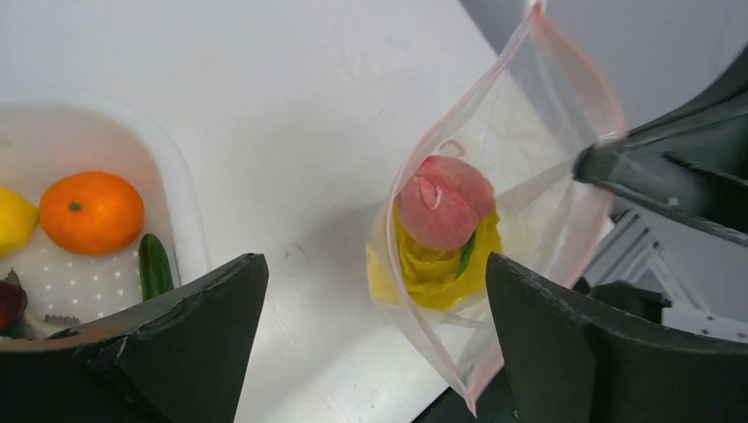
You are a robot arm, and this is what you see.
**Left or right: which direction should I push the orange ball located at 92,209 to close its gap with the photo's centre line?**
right

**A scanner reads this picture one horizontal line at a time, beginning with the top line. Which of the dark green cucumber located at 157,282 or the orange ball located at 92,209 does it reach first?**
the orange ball

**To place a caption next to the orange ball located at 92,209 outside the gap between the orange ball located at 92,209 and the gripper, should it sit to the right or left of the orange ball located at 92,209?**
left

